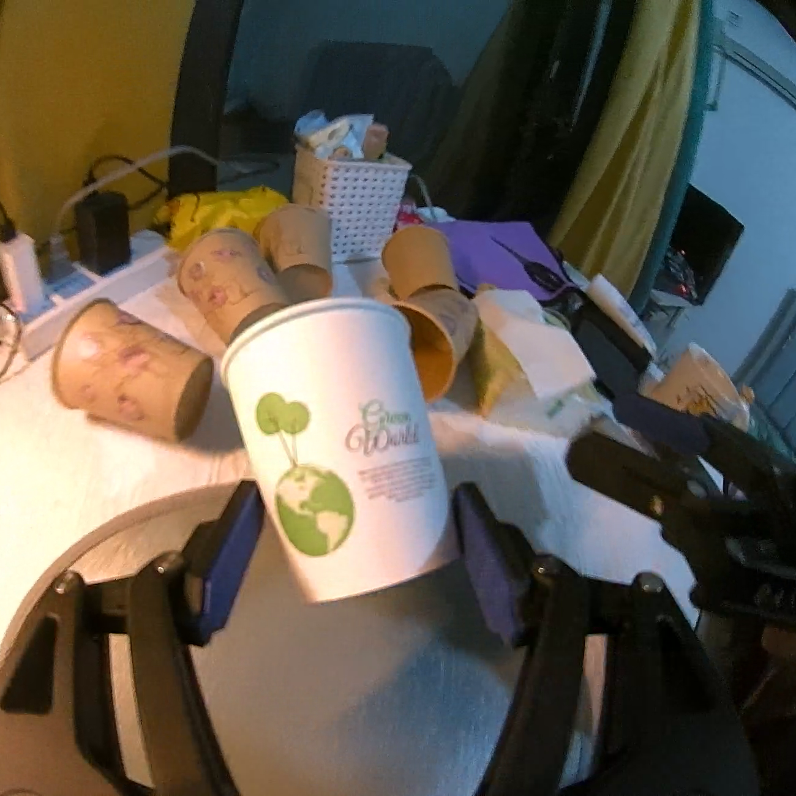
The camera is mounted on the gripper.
The white perforated basket at [359, 195] sits, compared with the brown paper cup at [117, 368], to the right in the photo.
Measured along the camera's axes, the move that sends the white cup at [321, 382] to where the white perforated basket at [359, 195] is comes to 14 millimetres to the right, 195 millimetres up and 224 millimetres forward.
The power strip at [73, 291], compared to the white perforated basket at [359, 195], appears on the left side in the image.
toward the white cup at [321, 382], the camera-relative depth direction for the power strip at [73, 291]: closer
In terms of distance from the viewer, the brown paper cup at [117, 368] is, compared with the white perforated basket at [359, 195], closer.
